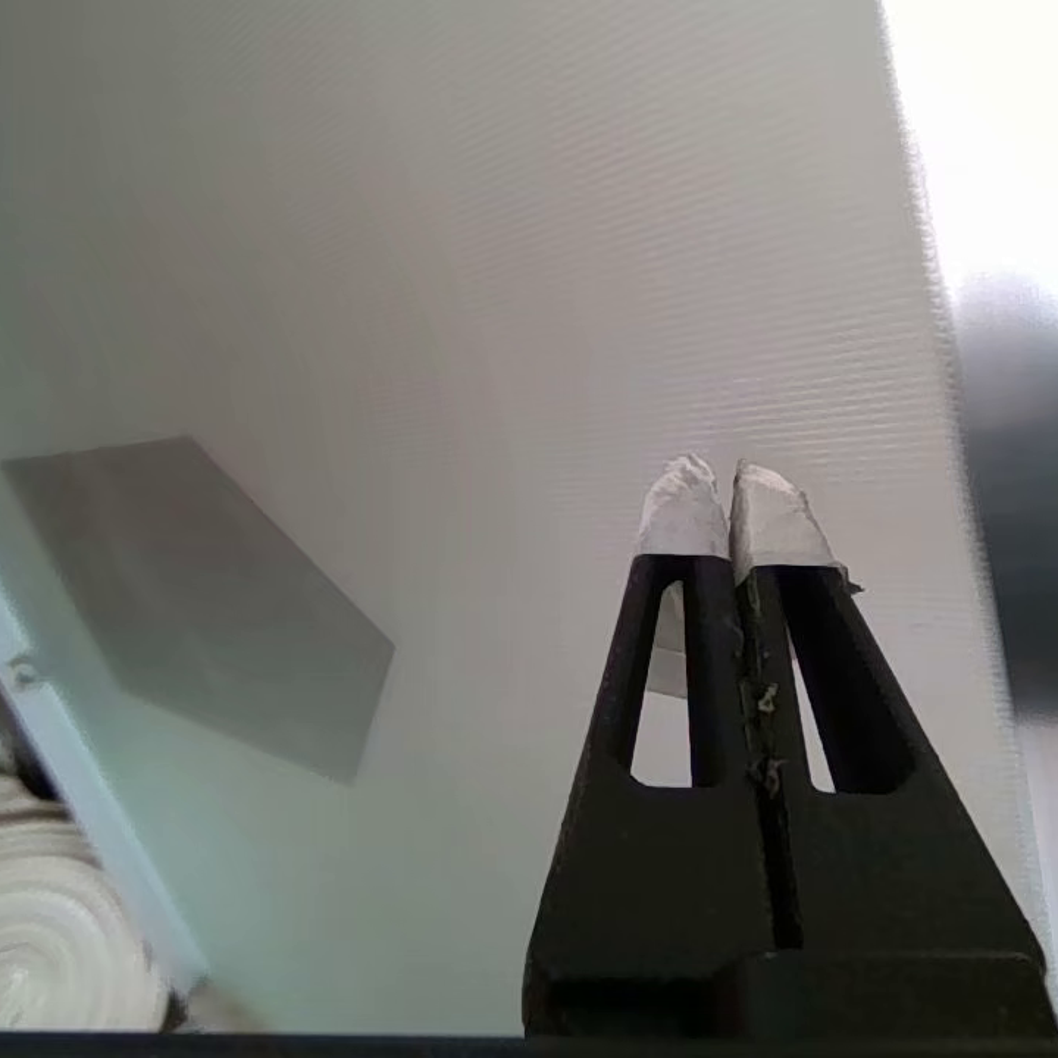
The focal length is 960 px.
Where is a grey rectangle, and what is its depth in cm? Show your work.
Location: (237, 641)
Edge pixels: (52, 455), (357, 765)
Size in the image = √((357 - 52)² + (765 - 455)²) = 435 px
Actual size ≈ 20.0 cm
Distance from the camera = focal length × actual size / size in the image = 960 × 20.0 / 435 = 44.1 cm
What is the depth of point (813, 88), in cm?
27.1
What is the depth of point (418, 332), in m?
0.346
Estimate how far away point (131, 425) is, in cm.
41.3
